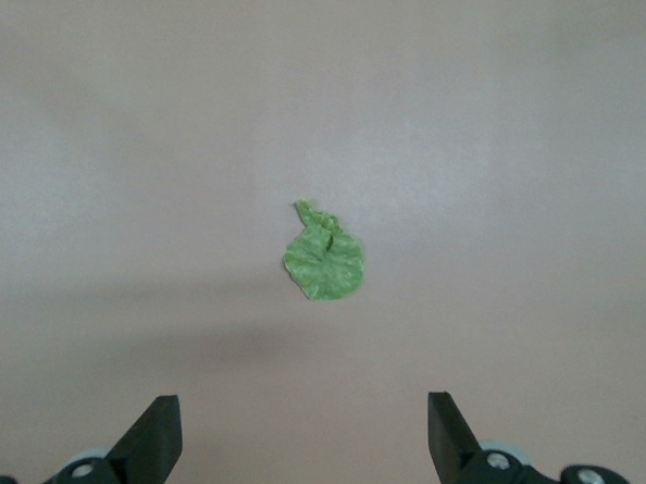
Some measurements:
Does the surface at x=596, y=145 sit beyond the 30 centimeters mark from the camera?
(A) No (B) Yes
B
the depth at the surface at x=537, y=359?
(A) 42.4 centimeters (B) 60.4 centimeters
B
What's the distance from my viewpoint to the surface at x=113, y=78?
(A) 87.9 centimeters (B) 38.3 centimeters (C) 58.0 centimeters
C
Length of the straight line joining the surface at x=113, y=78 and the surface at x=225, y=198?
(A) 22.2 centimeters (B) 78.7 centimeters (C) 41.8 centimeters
A
